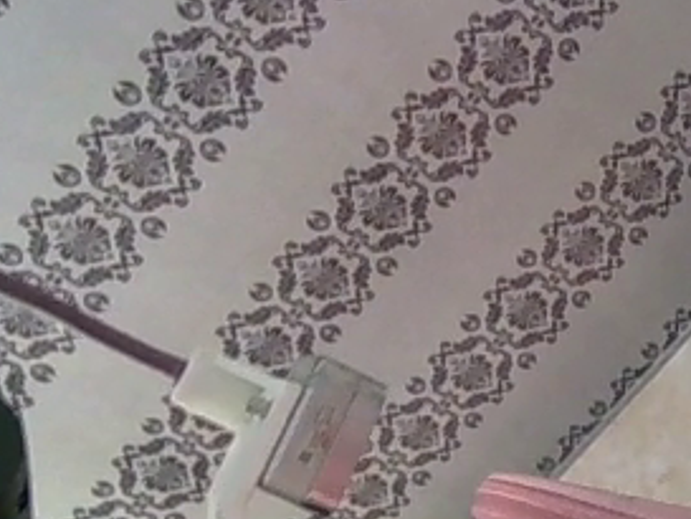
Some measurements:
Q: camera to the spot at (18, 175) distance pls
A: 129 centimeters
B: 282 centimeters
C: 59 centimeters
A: C
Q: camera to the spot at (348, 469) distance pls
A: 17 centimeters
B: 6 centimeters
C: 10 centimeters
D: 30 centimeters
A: D
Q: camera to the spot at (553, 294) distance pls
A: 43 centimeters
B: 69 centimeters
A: B
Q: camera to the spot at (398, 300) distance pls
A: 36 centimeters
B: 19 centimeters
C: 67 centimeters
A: C
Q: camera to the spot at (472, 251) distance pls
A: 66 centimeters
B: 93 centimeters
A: A
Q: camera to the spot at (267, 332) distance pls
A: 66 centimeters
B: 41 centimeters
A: A
